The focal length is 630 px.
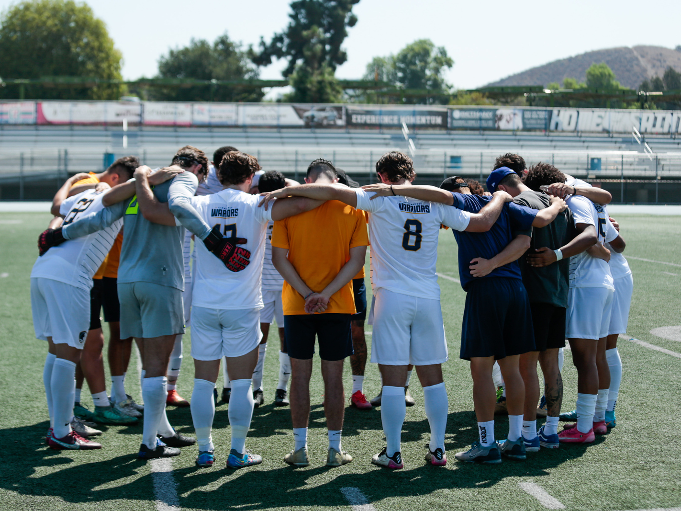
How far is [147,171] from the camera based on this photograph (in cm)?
420

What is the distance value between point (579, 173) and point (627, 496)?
3530 centimetres

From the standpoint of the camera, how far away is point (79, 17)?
207 ft

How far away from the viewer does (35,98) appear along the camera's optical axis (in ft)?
193

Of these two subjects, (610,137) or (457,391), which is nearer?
(457,391)

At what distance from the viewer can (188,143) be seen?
38.7 metres

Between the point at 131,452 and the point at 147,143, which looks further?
the point at 147,143

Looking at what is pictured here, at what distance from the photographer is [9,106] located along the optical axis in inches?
1574

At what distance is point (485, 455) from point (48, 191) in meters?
33.8

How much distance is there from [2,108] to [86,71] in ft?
83.8

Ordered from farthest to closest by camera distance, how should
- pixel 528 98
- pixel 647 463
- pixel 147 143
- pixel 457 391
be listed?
pixel 528 98 > pixel 147 143 > pixel 457 391 > pixel 647 463

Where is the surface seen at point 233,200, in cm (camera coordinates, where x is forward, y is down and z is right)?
(401, -35, -68)

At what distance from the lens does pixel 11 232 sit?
18652mm

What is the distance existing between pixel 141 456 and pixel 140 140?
38212 millimetres

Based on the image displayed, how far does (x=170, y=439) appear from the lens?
14.3ft

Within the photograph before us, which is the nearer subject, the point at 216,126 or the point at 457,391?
the point at 457,391

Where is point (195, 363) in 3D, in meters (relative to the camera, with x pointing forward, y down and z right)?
(3.91, 0.66, -0.89)

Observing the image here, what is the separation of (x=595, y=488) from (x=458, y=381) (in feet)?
7.43

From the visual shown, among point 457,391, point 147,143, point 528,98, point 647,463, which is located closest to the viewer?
point 647,463

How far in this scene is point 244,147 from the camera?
125 ft

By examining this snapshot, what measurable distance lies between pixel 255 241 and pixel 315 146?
1413 inches

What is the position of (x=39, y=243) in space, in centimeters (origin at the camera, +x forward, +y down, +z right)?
(448, -8, -211)

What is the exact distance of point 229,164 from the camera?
4086mm
